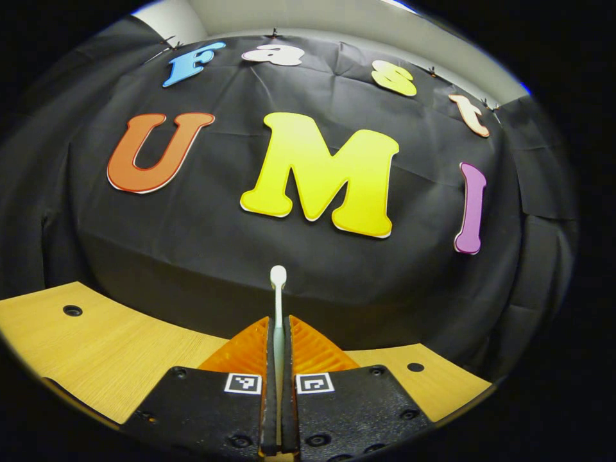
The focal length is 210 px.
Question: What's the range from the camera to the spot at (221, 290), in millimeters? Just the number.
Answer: 350

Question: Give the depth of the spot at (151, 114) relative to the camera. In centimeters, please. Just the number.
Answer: 35.3

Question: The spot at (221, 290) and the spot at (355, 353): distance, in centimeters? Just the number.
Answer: 35.2

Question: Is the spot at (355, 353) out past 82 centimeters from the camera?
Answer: no

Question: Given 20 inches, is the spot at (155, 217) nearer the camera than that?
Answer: yes

